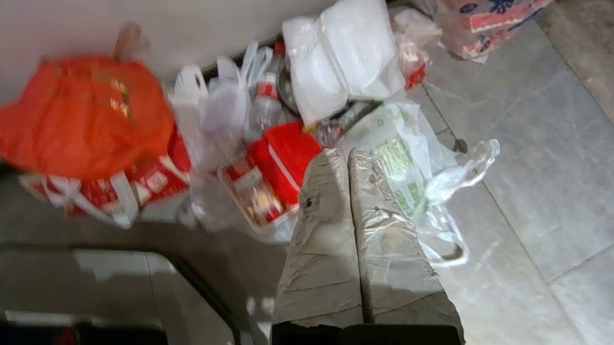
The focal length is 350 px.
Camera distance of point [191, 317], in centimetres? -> 49.2 cm
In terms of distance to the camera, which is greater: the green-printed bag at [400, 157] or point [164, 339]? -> the green-printed bag at [400, 157]
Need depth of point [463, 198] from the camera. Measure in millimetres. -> 776 mm
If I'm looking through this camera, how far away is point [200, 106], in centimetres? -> 75.1 cm
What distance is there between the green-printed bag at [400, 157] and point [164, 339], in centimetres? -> 48.0 cm
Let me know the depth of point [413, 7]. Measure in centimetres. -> 85.2 cm
